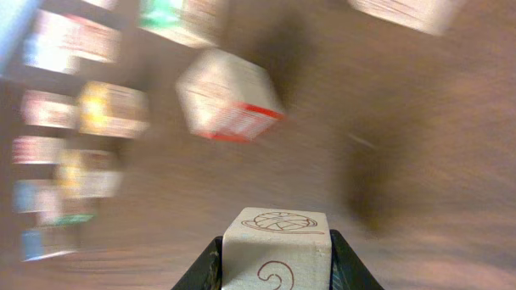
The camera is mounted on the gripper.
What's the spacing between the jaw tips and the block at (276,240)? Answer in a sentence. The distance separating the block at (276,240) from the fingertips is 2.0 centimeters.
